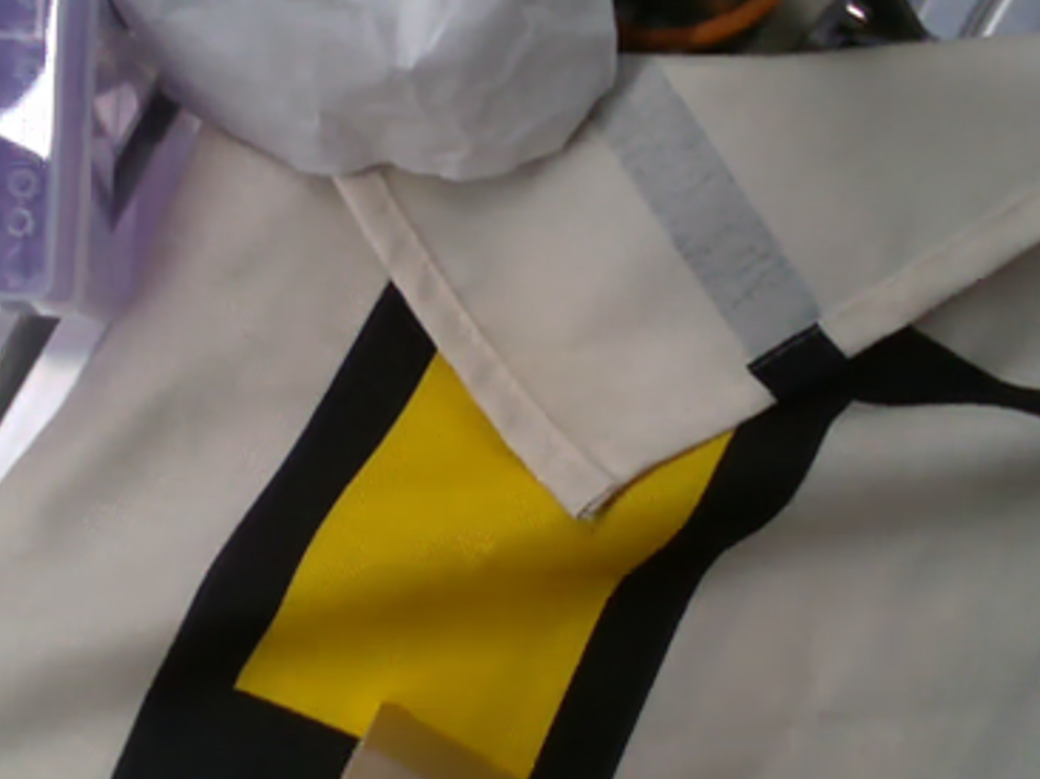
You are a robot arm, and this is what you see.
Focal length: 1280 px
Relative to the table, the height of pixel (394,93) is 1.8 in.
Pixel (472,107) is 1.4 in above the table.
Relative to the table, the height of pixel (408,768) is 1.8 in.
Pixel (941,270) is 0.7 in above the table.
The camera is 15.2 in above the table.
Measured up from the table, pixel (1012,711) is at 0.0 in.
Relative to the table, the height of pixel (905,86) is 0.6 in.
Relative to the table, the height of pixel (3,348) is 0.0 in.
